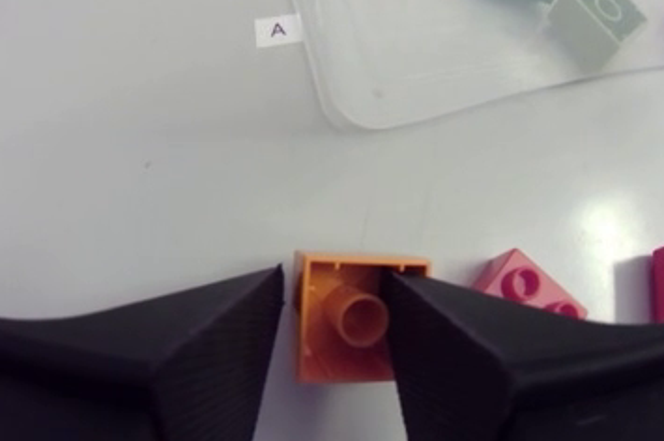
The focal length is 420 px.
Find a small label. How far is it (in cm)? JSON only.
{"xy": [277, 28], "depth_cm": 16.0}
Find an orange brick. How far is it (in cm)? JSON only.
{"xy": [352, 326], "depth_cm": 9.5}
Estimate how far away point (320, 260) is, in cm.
9.9
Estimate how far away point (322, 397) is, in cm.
11.1
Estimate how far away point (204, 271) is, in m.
0.126
